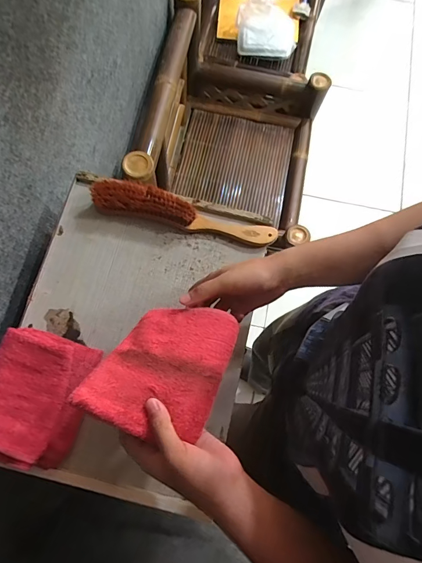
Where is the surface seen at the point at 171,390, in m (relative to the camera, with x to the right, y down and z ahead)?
(-0.037, 0.101, 0.330)

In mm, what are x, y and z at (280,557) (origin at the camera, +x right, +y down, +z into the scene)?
(57, 229, 300)

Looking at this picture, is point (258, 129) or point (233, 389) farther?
point (258, 129)

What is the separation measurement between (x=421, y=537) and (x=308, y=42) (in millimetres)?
1365

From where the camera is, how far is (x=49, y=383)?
414 mm

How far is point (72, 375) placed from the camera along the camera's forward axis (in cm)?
43.2

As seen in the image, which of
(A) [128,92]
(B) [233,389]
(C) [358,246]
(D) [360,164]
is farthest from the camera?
(D) [360,164]

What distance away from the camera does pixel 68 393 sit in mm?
424

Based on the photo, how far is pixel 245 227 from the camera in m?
0.505

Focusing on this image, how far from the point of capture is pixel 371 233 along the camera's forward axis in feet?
1.318

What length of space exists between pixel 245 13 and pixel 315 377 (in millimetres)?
1213

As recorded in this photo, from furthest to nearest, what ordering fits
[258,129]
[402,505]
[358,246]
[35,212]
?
[258,129] → [35,212] → [358,246] → [402,505]

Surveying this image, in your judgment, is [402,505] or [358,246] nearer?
[402,505]

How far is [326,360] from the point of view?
33.9 cm

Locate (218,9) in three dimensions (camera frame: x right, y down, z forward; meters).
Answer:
(0.025, -0.962, 1.244)

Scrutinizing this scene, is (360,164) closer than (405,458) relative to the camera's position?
No

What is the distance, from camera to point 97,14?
0.571 metres

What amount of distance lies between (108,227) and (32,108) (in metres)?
0.180

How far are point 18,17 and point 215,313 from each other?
1.327 feet

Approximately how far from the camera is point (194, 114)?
46.93 inches

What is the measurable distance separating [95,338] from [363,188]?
185.8cm

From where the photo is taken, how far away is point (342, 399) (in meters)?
0.280

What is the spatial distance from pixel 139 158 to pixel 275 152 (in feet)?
1.872
